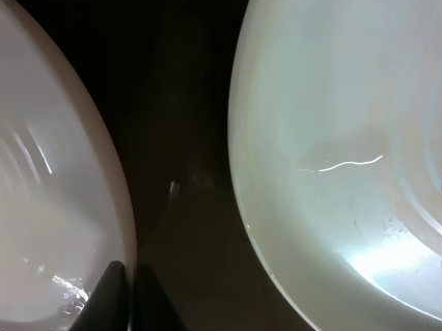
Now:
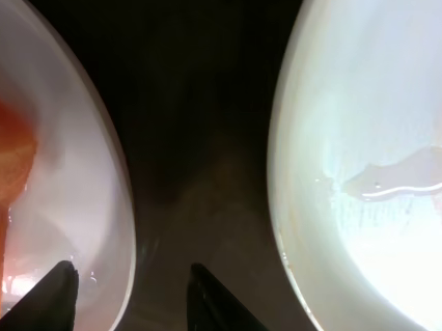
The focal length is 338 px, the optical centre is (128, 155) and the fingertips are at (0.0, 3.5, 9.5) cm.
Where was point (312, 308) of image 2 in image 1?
[276, 273]
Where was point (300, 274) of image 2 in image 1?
[261, 239]
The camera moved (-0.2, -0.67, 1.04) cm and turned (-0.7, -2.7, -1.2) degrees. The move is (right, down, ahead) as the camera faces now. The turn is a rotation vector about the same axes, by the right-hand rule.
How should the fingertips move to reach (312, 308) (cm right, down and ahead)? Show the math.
Same point in image 1: (276, 273)
Lens distortion: small
Corrected for the turn = (276, 273) rotated by (0.7, 2.7, 1.2) degrees = (292, 274)
Parallax in y = 274 - 308 = -34 px
Pixels from centre = 274 - 155 = 119 px
Depth = (focal length · move down - pixels from centre · move ahead) / parallax = (338 · (-0.67) - 119 · 1.04) / (-34) = (-226.46 - 123.76) / (-34) = -350.22 / (-34) = 10.3 cm
Right of the camera = (x - centre x) · depth / focal length = (312 - 128) · 10.3 / 338 = 5.6 cm
Down from the camera = (y - centre y) · depth / focal length = (308 - 155) · 10.3 / 338 = 4.7 cm
From the fingertips = (right, down, depth) - fingertips = (5.6, 4.7, 10.3) - (0.0, 3.5, 9.5) = (5.6, 1.2, 0.8) cm
If I closed now, would that point be between the fingertips? no
